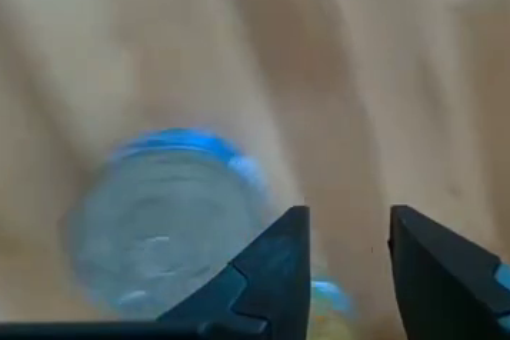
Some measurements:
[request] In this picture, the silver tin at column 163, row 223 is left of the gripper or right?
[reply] Left
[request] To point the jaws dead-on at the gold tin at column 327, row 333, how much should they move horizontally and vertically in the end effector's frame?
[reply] Left 0.4 cm and down 11.5 cm
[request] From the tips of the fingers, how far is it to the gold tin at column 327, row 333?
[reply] 14.6 cm
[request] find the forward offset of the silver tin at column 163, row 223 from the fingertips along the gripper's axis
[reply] 7.7 cm
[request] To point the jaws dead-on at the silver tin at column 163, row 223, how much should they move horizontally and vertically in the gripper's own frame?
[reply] Left 7.5 cm and down 4.5 cm
